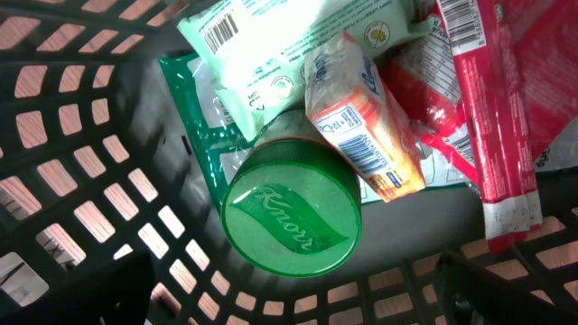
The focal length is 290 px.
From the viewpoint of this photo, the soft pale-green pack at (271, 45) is 16.0 cm away.
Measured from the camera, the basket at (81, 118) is 18.4 cm away.
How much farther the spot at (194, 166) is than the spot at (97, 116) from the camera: 3.2 cm.
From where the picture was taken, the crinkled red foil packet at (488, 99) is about 14.6 cm away.
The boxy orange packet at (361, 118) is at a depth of 11.4 cm.
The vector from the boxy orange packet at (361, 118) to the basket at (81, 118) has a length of 17.5 cm.
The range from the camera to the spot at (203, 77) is 19.6 cm.
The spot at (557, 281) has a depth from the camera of 16.7 cm.
